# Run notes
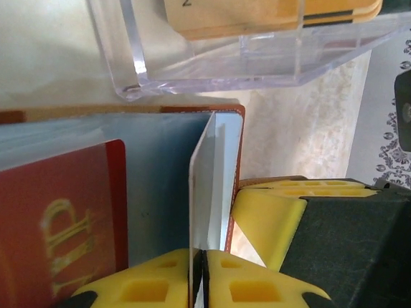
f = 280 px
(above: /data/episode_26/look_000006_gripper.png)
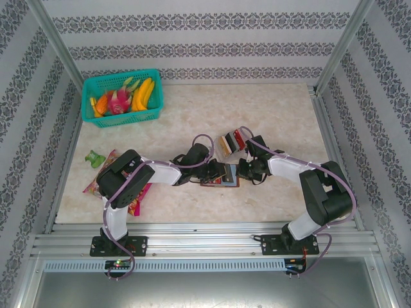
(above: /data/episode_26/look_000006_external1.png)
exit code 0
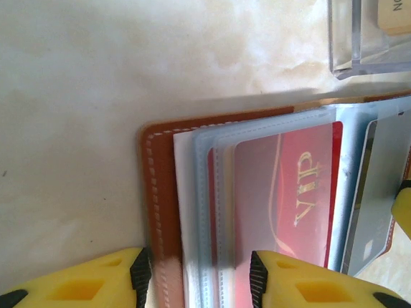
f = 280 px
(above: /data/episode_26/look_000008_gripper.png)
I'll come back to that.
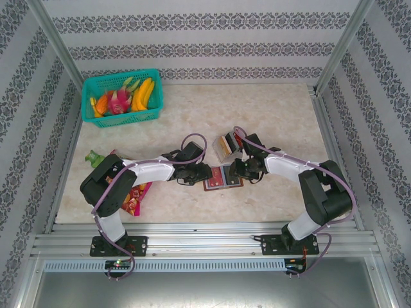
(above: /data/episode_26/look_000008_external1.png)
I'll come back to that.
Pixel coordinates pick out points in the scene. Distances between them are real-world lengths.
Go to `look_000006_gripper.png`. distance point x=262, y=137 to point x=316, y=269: 7.9 cm.
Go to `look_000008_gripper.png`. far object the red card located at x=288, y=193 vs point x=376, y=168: Point x=376, y=168.
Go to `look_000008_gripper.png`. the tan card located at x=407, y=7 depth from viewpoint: 10.8 cm.
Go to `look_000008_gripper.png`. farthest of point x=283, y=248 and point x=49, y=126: Point x=283, y=248.
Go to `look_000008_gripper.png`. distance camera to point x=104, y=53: 7.3 cm.
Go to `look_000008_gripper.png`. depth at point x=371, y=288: 6.6 cm.
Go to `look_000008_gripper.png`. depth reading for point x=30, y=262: 7.5 cm.
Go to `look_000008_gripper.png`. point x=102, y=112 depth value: 7.6 cm.
